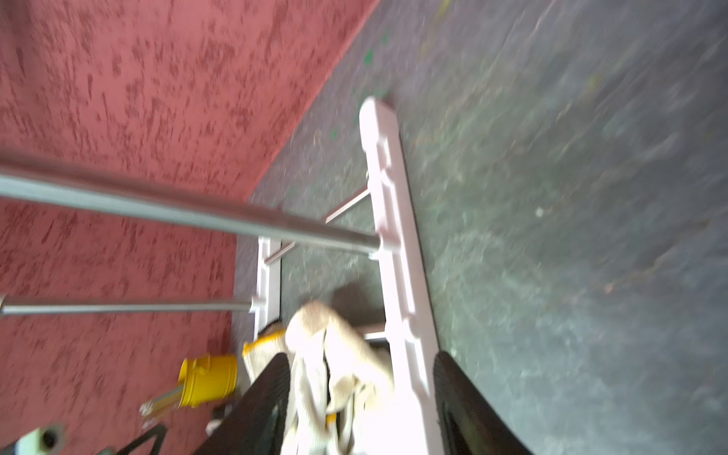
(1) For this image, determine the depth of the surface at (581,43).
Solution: About 20.5cm.
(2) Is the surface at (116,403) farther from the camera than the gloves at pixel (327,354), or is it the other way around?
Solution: The surface at (116,403).
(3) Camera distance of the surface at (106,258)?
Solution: About 71.0cm.
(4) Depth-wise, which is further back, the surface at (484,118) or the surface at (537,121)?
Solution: The surface at (484,118).
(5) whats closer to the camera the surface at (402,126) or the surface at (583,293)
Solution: The surface at (583,293).
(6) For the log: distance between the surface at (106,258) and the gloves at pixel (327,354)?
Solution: About 79.1cm.
